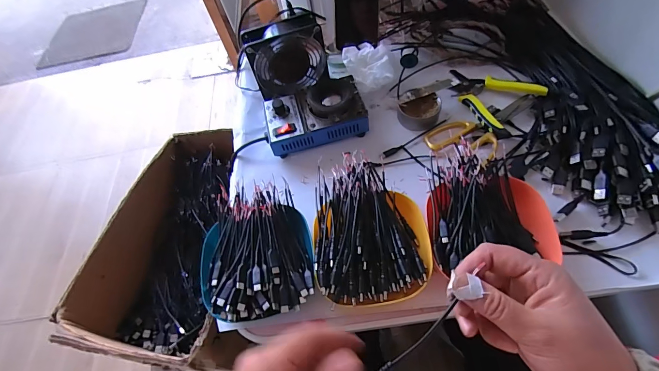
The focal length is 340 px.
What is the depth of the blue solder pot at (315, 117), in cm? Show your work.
Edges: (266, 139), (367, 111)
True size ≈ 16.1 cm
Size in pixels = √((367 − 266)² + (139 − 111)²) = 105 px
Depth = focal length × true size / size in pixels = 340 × 16.1 / 105 = 52.1 cm
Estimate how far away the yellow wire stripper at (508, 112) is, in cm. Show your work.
Edges: (450, 74), (549, 90)
True size ≈ 15.1 cm
Size in pixels = √((549 − 450)² + (90 − 74)²) = 100 px
Depth = focal length × true size / size in pixels = 340 × 15.1 / 100 = 51.3 cm
